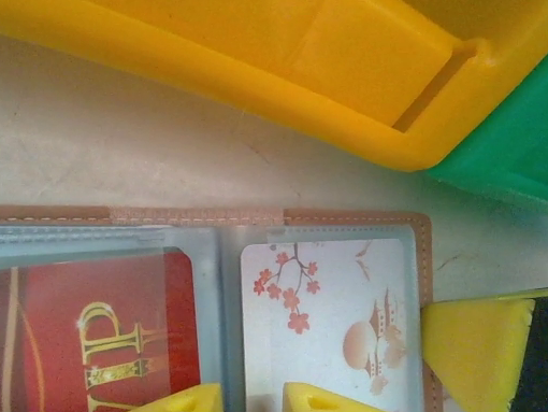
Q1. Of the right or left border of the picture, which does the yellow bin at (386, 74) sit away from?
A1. left

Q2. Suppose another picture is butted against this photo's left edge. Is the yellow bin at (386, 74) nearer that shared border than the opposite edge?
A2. no

